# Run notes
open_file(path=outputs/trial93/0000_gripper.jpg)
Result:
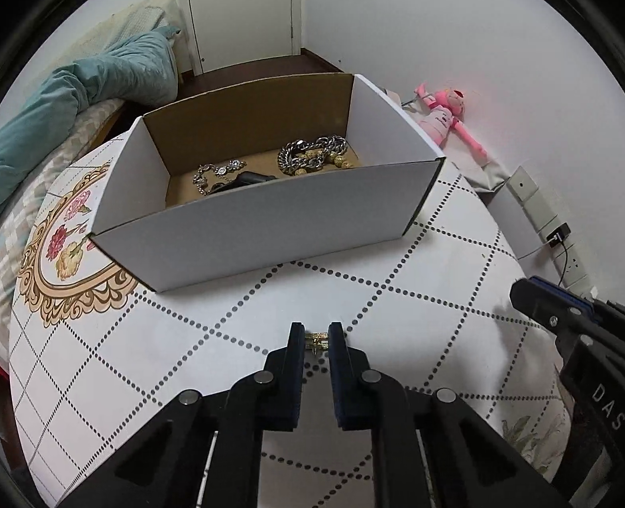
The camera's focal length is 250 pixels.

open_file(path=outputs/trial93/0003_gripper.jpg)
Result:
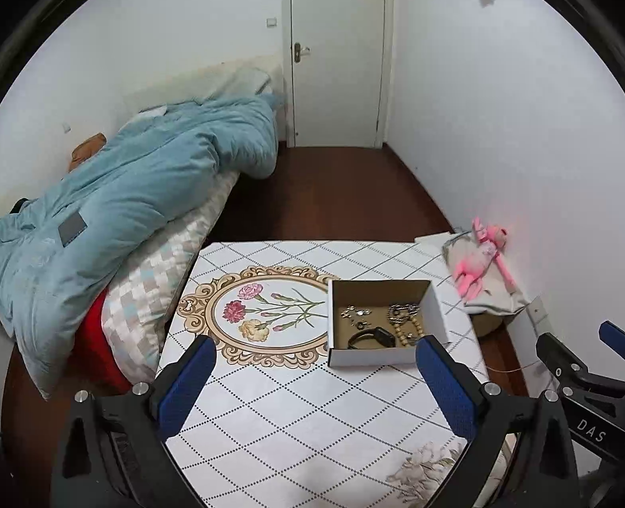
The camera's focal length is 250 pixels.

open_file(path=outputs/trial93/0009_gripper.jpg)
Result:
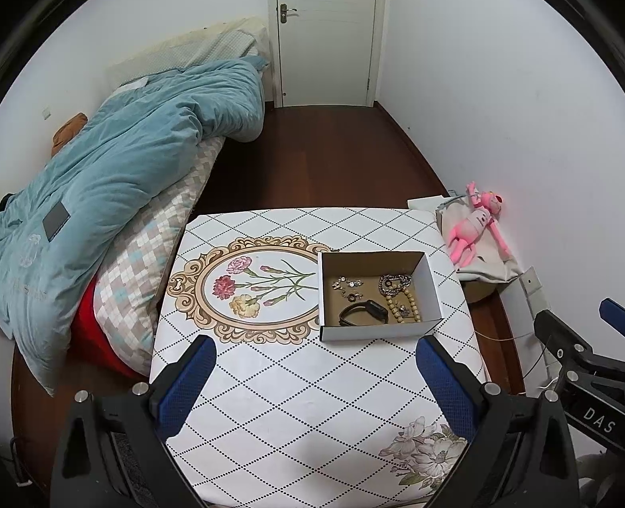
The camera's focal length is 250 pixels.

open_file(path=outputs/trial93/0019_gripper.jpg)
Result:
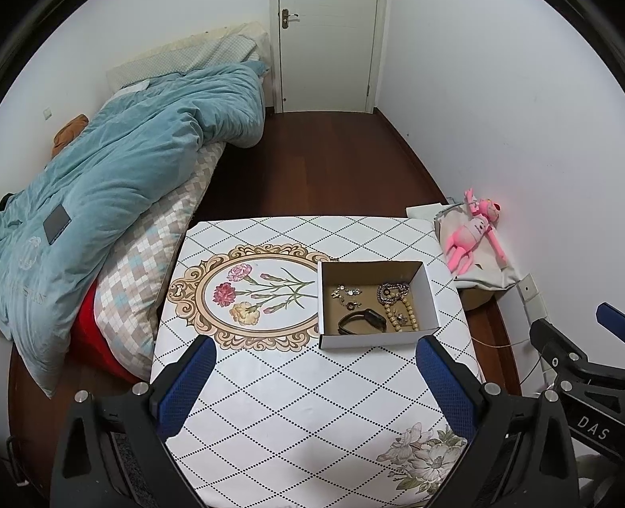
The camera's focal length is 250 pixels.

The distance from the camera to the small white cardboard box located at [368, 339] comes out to 0.33 m.
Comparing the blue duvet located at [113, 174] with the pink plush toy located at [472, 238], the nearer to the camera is the blue duvet.
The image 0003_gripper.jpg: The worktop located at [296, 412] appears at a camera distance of 0.29 m.
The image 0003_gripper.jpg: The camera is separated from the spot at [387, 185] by 1.67 m.
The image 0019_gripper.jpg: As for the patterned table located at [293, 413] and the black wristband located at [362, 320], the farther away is the black wristband.
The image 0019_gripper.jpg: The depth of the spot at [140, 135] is 0.48 m.
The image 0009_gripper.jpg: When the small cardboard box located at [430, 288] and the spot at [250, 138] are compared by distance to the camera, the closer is the small cardboard box located at [430, 288].
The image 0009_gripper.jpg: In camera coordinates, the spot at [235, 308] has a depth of 0.39 m.
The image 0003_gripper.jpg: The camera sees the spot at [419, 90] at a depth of 1.29 m.
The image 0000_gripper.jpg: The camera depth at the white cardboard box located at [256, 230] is 0.11 m.
